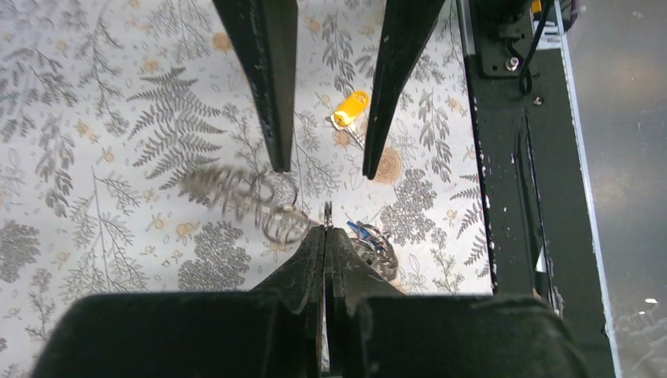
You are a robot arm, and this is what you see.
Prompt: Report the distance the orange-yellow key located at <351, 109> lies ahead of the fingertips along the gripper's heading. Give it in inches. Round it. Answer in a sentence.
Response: The along-axis distance from the fingertips to the orange-yellow key located at <351, 109> works out to 9 inches.

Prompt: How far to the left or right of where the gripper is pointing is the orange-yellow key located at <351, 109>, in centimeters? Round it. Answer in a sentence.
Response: The sideways correction needed to align the end effector with the orange-yellow key located at <351, 109> is 2 centimeters right.

